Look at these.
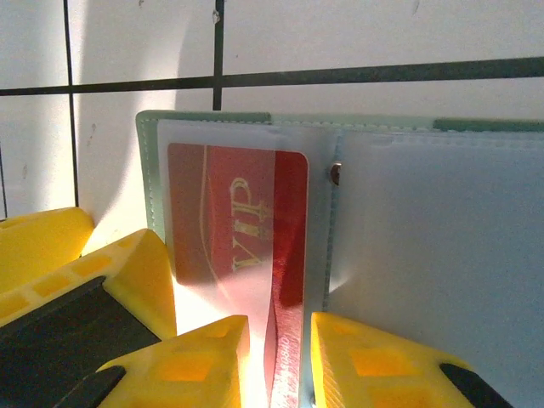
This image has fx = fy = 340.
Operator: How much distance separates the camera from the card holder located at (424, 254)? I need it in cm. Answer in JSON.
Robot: {"answer_cm": 7.6}
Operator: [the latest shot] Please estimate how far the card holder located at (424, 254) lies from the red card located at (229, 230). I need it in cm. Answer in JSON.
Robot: {"answer_cm": 5.5}
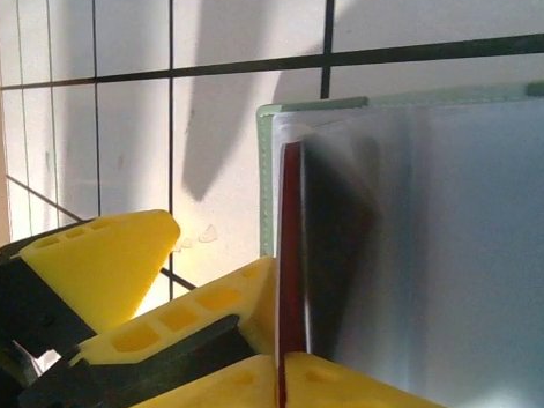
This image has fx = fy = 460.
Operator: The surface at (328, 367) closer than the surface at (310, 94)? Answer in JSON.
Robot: {"answer": true}
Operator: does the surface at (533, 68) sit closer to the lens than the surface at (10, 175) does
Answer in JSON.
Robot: {"answer": true}
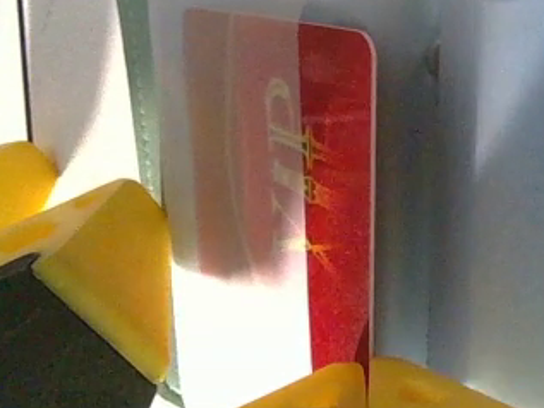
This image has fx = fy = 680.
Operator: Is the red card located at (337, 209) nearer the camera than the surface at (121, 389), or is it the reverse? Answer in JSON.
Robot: {"answer": "red card located at (337, 209)"}
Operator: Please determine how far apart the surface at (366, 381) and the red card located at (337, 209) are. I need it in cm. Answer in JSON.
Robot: {"answer_cm": 2.7}
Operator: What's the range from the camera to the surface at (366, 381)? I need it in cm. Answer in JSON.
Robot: {"answer_cm": 8.4}
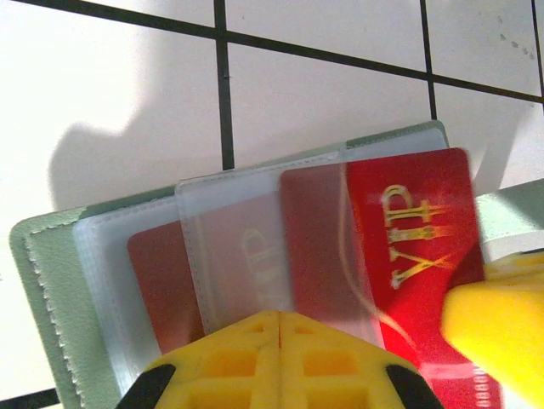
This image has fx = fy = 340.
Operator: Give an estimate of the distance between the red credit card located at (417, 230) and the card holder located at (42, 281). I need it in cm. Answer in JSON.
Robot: {"answer_cm": 9.9}
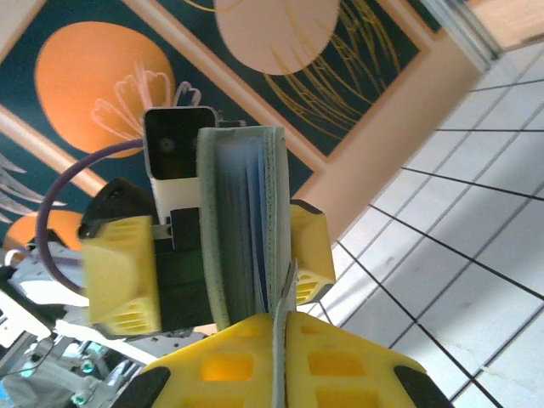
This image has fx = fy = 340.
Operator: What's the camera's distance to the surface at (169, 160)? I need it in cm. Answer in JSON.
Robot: {"answer_cm": 19.6}
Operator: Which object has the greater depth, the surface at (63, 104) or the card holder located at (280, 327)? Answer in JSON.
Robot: {"answer": "surface at (63, 104)"}
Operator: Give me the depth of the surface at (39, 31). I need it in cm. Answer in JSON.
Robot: {"answer_cm": 62.4}
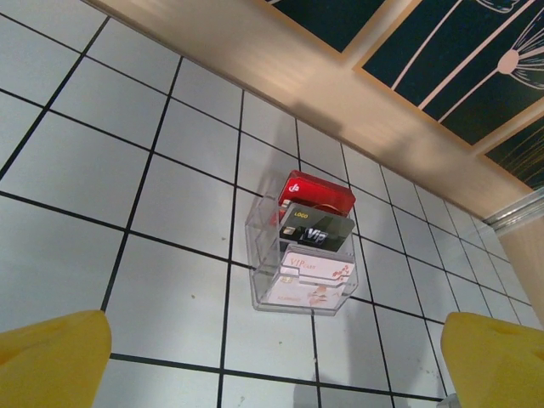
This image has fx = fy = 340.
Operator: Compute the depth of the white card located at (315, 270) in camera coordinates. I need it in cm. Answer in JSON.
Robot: {"answer_cm": 32.7}
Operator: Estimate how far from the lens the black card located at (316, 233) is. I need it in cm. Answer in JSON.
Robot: {"answer_cm": 35.2}
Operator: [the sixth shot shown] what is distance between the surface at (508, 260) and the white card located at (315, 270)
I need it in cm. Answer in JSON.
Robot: {"answer_cm": 65.9}
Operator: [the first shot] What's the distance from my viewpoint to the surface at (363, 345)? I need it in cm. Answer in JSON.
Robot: {"answer_cm": 7.1}
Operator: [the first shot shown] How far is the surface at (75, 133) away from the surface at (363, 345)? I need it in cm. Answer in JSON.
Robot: {"answer_cm": 17.0}
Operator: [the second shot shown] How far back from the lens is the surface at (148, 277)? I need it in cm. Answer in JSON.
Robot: {"answer_cm": 20.4}
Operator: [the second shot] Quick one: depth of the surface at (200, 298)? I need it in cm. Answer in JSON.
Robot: {"answer_cm": 12.4}
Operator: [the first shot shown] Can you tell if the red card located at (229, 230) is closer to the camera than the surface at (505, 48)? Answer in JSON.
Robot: {"answer": false}
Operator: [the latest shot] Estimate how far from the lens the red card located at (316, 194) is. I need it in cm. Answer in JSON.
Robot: {"answer_cm": 34.8}
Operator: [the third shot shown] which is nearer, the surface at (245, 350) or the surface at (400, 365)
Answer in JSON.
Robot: {"answer": "surface at (400, 365)"}
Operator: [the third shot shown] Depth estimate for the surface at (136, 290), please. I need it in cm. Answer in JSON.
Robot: {"answer_cm": 13.2}
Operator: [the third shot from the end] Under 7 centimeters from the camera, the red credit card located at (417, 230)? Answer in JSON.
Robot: {"answer": false}
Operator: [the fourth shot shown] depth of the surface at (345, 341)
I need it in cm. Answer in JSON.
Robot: {"answer_cm": 7.4}
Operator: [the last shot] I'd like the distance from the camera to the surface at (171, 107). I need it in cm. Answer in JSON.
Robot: {"answer_cm": 40.6}
